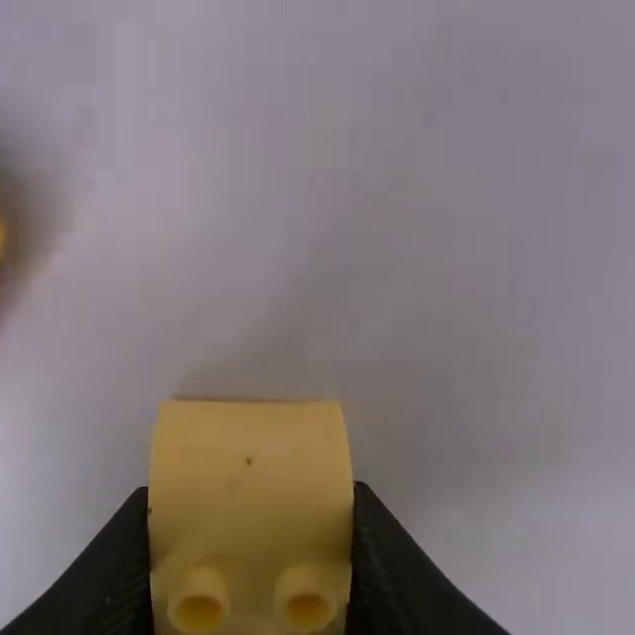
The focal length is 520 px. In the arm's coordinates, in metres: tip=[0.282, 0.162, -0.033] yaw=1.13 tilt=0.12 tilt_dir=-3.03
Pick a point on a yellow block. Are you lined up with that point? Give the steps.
Yellow block: at (250, 478)
Where the gripper would land: (248, 513)
Gap right in the picture ≈ 0.001 m
Gap up in the picture ≈ 0.017 m
Picture right, in the arm's axes = (cos(yaw), sin(yaw)) = (cos(1.13), sin(1.13)) = (0.427, 0.904)
Picture up, in the arm's axes = (-sin(yaw), cos(yaw)) = (-0.904, 0.427)
Move = gap right · picture right + gap up · picture up = 0.001 · (0.427, 0.904) + 0.017 · (-0.904, 0.427) = (-0.015, 0.008) m
Target = tip + move = (0.282, 0.162) + (-0.015, 0.008) = (0.267, 0.170) m
Distance to move = √((-0.015)² + 0.008²) = 0.017 m
Lined up (within 0.02 m)? 0.017 < 0.02, so yes
